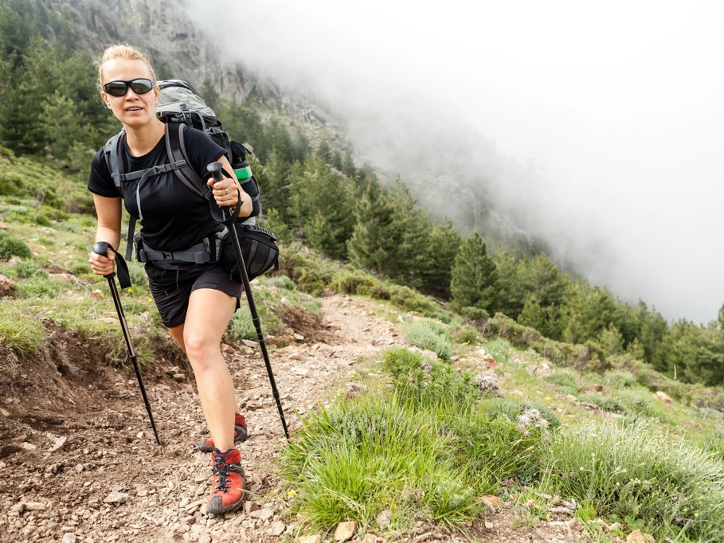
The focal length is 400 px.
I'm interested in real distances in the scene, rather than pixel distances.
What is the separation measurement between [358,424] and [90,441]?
2.22m

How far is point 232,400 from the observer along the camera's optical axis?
2.65m

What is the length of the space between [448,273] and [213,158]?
44.9 m

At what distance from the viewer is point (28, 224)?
37.3 feet

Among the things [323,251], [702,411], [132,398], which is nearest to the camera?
[132,398]

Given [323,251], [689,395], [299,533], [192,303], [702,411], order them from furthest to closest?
[323,251] > [689,395] > [702,411] > [192,303] > [299,533]

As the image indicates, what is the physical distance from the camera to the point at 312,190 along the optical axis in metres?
47.3

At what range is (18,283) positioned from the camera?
19.8 feet

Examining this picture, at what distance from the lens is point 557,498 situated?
242 centimetres

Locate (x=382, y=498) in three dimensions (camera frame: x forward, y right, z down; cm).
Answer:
(211, 11, 118)

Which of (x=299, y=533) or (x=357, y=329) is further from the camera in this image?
(x=357, y=329)

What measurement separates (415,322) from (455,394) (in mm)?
7398

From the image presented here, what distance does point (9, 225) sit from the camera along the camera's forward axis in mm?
10143

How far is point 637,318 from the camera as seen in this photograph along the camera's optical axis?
2390 inches

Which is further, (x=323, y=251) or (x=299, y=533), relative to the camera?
(x=323, y=251)

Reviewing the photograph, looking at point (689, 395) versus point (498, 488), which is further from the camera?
point (689, 395)

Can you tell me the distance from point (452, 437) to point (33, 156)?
4457 cm

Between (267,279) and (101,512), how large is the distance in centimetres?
1146

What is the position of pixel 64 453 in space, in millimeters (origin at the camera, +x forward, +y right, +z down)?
(3025, -2171, 1329)

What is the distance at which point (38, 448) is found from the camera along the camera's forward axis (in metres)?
2.98

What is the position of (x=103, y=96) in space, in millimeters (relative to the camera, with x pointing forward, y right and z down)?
(2701, -1690, -1144)

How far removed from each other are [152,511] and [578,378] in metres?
9.92

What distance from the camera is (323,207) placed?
44.4 meters
